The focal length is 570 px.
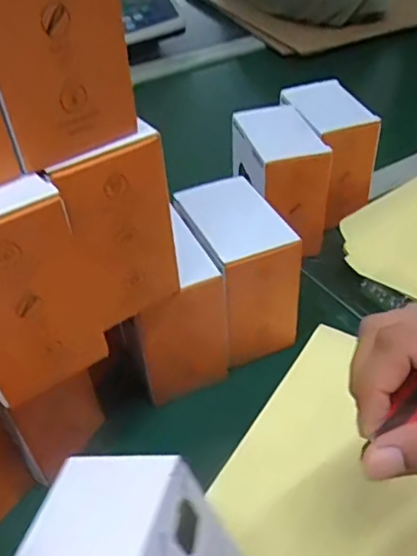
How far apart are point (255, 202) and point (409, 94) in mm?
705

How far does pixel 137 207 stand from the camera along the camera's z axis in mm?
316

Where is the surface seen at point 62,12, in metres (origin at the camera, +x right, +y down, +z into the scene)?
(-0.058, -0.106, 0.246)

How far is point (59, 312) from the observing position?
0.983 feet

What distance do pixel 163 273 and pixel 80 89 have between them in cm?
12.3

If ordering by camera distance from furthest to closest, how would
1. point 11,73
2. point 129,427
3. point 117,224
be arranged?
point 129,427 > point 117,224 > point 11,73

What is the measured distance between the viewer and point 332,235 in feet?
1.887

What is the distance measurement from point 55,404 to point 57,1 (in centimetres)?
24.2

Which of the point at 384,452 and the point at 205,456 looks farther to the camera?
the point at 205,456

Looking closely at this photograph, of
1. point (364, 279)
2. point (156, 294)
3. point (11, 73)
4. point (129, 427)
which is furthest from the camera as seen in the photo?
point (364, 279)

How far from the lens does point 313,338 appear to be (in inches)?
19.03

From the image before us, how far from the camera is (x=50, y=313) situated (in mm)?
296

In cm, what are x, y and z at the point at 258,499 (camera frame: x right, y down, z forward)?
(3.3, 14.7, 36.6)

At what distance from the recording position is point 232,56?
3.270ft

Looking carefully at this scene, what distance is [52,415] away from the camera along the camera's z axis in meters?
0.380

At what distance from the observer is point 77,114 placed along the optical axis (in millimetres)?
274

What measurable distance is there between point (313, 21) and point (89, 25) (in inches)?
33.02

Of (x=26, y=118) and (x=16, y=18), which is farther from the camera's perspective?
(x=26, y=118)

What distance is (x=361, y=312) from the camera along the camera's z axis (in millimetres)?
507

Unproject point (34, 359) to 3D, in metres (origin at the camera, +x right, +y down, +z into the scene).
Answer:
(-0.090, 0.043, 0.304)

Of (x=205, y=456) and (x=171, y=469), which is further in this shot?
(x=205, y=456)

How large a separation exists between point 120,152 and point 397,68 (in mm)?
833

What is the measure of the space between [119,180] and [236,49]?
76.4 centimetres
